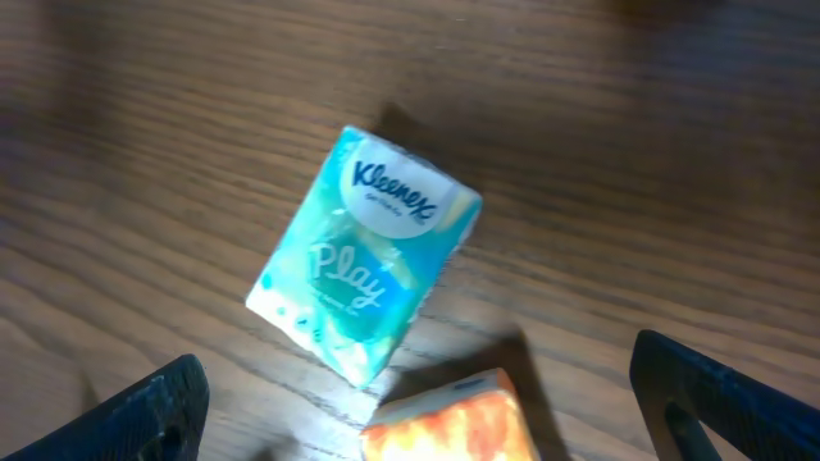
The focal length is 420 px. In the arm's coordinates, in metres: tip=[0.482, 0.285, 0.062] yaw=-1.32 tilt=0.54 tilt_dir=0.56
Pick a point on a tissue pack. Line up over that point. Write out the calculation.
Tissue pack: at (367, 268)
Spot straight below the gripper: (437, 334)
Offset right in the picture ≈ -0.019 m
Offset up in the picture ≈ 0.026 m
Picture right, in the arm's axes = (cos(yaw), sin(yaw)) = (cos(-1.32), sin(-1.32)) = (0.248, -0.969)
Picture up, in the arm's axes = (-sin(yaw), cos(yaw)) = (0.969, 0.248)
Move = offset right × picture right + offset up × picture up = -0.019 × (0.248, -0.969) + 0.026 × (0.969, 0.248) = (0.020, 0.025) m
New position = tip + move = (0.482, 0.285) + (0.020, 0.025) = (0.502, 0.310) m
Distance to move = √(0.020² + 0.025²) = 0.032 m
Lined up before the move (within 0.02 m)? 0.032 ≥ 0.02, so no
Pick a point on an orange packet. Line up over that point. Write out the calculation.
Orange packet: at (455, 416)
Spot straight below the gripper: (437, 334)
Offset right in the picture ≈ 0.008 m
Offset up in the picture ≈ -0.020 m
Picture right, in the arm's axes = (cos(yaw), sin(yaw)) = (cos(-1.32), sin(-1.32)) = (0.248, -0.969)
Picture up, in the arm's axes = (-sin(yaw), cos(yaw)) = (0.969, 0.248)
Move = offset right × picture right + offset up × picture up = 0.008 × (0.248, -0.969) + (-0.020) × (0.969, 0.248) = (-0.017, -0.013) m
New position = tip + move = (0.482, 0.285) + (-0.017, -0.013) = (0.465, 0.272) m
Distance to move = √((-0.017)² + (-0.013)²) = 0.021 m
Lined up before the move (within 0.02 m)? 0.021 ≥ 0.02, so no
